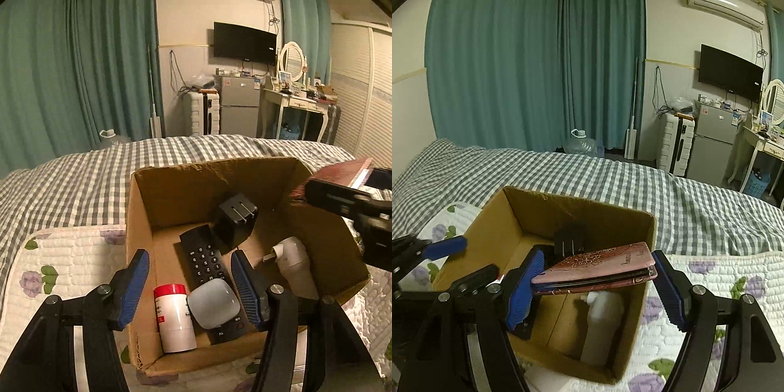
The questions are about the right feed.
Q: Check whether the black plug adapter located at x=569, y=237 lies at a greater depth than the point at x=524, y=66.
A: No.
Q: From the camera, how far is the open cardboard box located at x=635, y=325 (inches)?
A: 4.9 in.
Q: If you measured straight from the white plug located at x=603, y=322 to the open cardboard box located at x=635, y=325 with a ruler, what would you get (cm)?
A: 7.1 cm.
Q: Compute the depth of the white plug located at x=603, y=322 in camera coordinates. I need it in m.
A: 0.180 m.
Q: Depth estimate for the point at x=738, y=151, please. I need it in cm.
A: 145.3 cm.
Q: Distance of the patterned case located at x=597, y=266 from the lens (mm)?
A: 96 mm.
